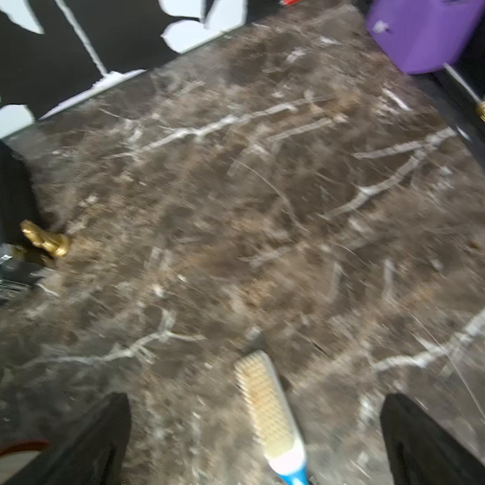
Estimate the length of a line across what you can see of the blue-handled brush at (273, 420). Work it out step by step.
Physical span ≈ 3.6 cm
Endpoints: (254, 428), (292, 414)
Span in pixels = √((292 - 254)² + (428 - 414)²) = 40 px
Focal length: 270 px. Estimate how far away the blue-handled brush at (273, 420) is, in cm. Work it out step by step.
Depth = focal length × physical span / span in pixels = 270 × 3.6 / 40 = 24.3 cm
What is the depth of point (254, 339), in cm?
28.3
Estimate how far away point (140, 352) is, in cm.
29.7
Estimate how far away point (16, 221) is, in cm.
32.5
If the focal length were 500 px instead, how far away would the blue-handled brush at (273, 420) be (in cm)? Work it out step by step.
Depth = focal length × physical span / span in pixels = 500 × 3.6 / 40 = 45.0 cm
